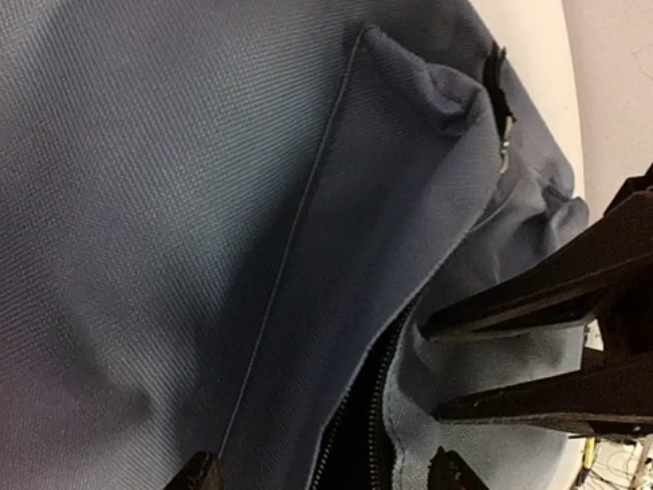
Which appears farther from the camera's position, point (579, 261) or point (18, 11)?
point (579, 261)

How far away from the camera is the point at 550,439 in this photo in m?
0.170

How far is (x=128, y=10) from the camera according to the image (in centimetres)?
8.4

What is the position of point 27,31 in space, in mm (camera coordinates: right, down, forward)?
(-60, -43, 71)

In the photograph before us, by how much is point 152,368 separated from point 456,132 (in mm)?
97

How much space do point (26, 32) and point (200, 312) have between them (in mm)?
75

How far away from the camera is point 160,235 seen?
0.098 metres

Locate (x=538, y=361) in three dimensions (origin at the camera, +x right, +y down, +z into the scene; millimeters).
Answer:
(86, 48, 168)

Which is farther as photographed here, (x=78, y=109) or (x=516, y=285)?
(x=516, y=285)

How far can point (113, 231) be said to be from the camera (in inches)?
3.57

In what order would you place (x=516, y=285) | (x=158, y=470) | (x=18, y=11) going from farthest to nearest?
(x=516, y=285) > (x=158, y=470) > (x=18, y=11)

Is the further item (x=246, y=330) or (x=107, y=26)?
(x=246, y=330)

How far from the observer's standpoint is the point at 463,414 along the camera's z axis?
0.389ft

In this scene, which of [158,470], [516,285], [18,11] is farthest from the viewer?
[516,285]

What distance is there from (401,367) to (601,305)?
0.250 feet

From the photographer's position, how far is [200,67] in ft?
0.315

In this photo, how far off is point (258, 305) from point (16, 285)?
0.204 ft

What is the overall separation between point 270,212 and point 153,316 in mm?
40

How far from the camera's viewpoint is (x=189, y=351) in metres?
0.107

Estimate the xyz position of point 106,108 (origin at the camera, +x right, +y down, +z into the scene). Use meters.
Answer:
(-0.046, -0.029, 0.085)

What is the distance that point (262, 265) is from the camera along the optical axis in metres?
0.119

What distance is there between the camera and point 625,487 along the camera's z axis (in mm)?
2214

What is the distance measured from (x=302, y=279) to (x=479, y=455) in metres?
0.089
